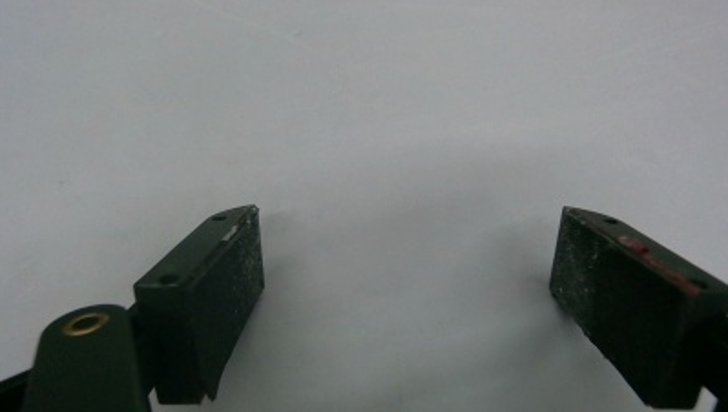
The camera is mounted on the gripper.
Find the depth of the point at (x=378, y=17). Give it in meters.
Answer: Approximately 0.164 meters
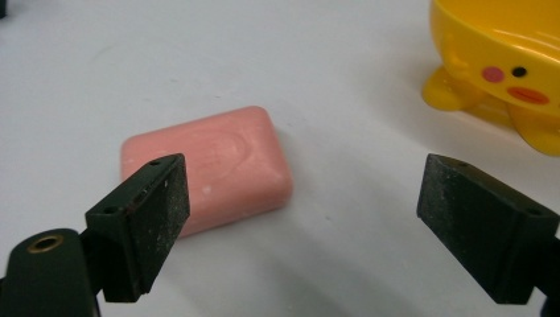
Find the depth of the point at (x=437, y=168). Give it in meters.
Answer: Approximately 0.087 meters
